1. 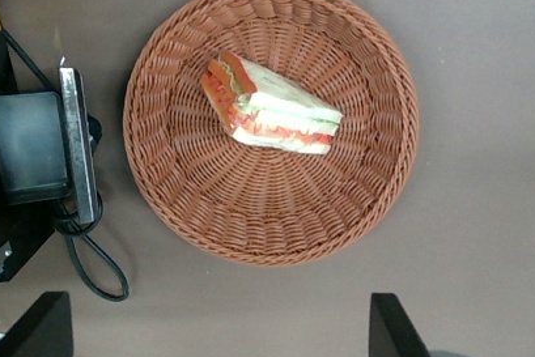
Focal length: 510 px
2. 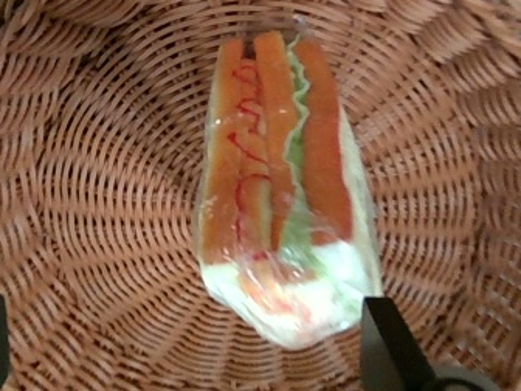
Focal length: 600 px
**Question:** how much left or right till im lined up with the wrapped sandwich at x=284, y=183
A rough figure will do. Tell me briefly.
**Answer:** Looks like 3 centimeters right.

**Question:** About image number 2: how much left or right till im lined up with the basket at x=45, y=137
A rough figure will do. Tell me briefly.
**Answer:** 8 centimeters left, roughly.

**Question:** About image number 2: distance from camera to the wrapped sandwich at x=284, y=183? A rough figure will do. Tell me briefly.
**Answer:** Maybe 19 centimeters.

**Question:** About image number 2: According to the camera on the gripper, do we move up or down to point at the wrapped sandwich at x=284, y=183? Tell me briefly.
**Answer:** The answer is up.

